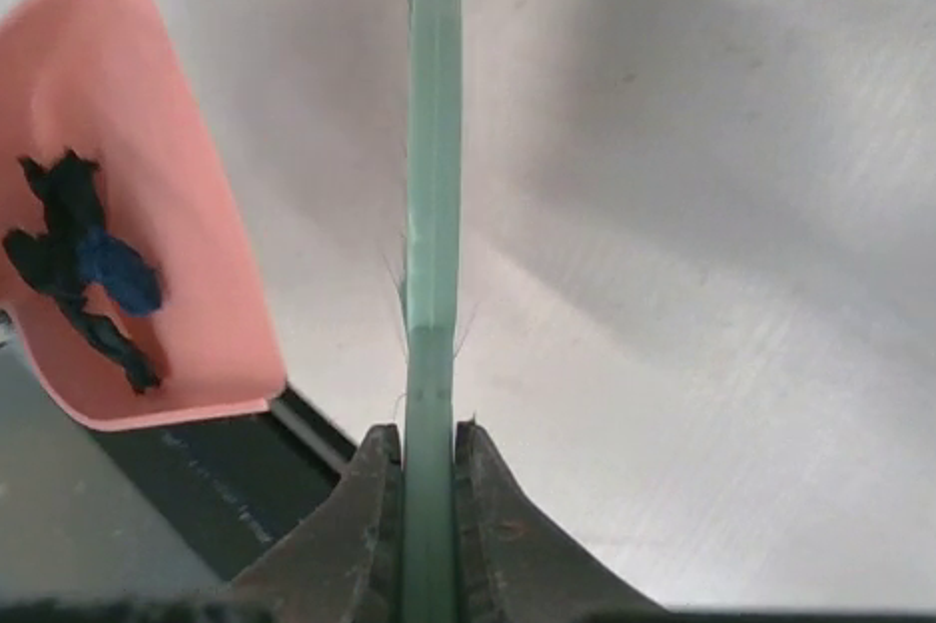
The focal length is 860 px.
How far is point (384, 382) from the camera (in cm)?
40.2
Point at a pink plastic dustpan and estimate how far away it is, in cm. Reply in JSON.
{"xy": [70, 82], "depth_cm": 30.5}
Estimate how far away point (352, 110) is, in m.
0.374
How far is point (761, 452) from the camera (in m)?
0.297
